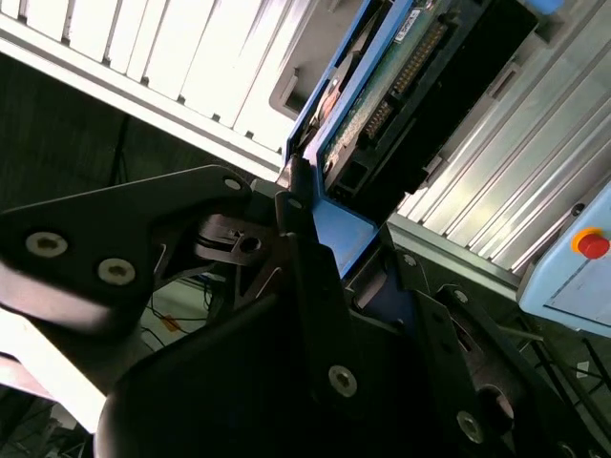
What's the depth of the disk @ <401, 77> in this frame? Answer: Around 4.6 inches.
From where this photo was taken, how far away is the point at <207, 282>? Answer: 51.8 inches.
Which of the point at <136, 169> and the point at <467, 384> is the camera farther from? Answer: The point at <136, 169> is deeper.
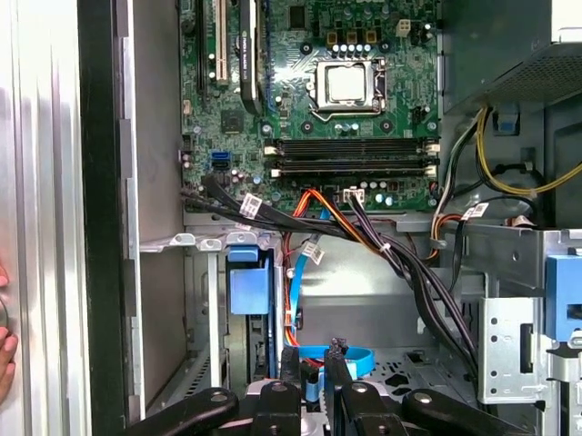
What's the depth of the disk @ <250, 291> in this frame? Answer: Around 8.2 inches.
From where this photo was taken, how far away is the point at <500, 135>? Answer: 13.8 inches.
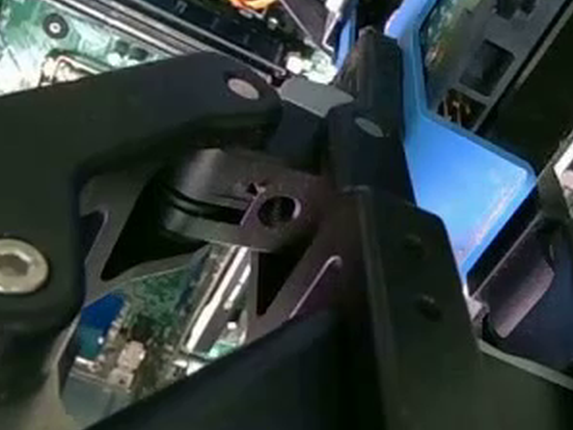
What's the depth of the point at <276, 257> in this frame? Answer: Around 4.5 inches.
From where this photo was taken, how far away is the point at <224, 193>? Answer: 4.2 inches.
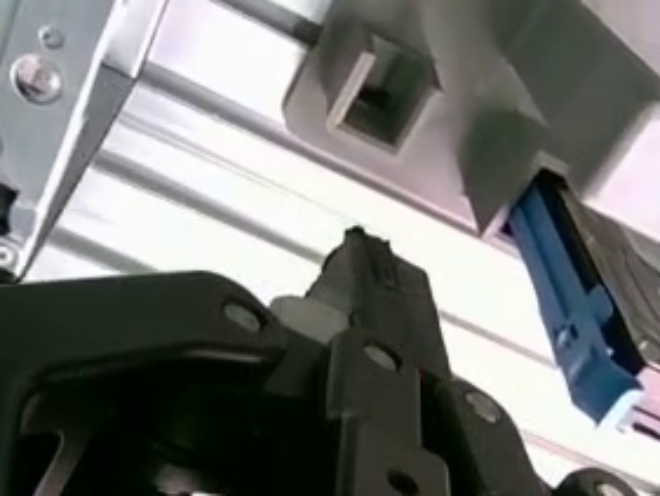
What's the depth of the table slats @ <240, 78> in this frame? Answer: Around 14.0 inches.
From where this photo was taken, how far away is the point at <315, 74>? Answer: 13.9 inches.
